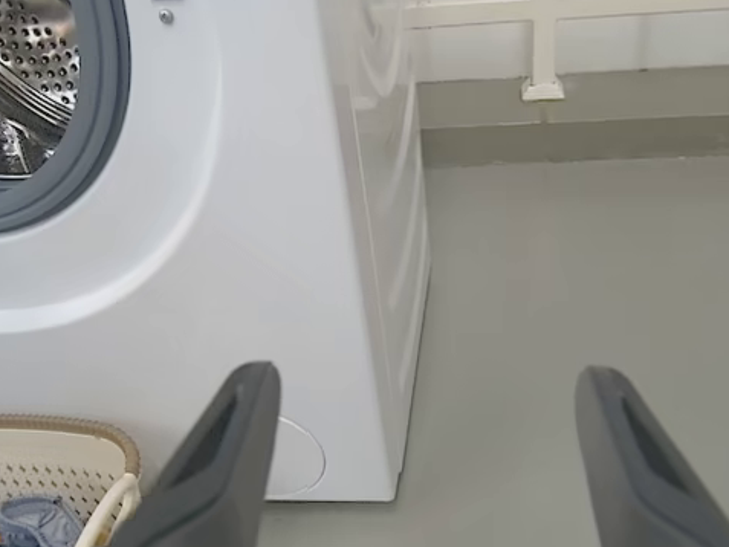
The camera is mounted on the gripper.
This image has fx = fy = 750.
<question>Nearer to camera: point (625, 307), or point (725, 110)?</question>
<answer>point (625, 307)</answer>
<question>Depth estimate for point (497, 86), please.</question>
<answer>About 125.9 cm from the camera.</answer>
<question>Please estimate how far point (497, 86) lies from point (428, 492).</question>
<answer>The distance is about 79.6 cm.</answer>
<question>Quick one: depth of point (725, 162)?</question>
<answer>About 114.4 cm from the camera.</answer>
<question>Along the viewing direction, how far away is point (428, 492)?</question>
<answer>Close to 66.6 cm.</answer>
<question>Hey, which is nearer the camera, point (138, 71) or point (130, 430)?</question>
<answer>Point (138, 71).</answer>
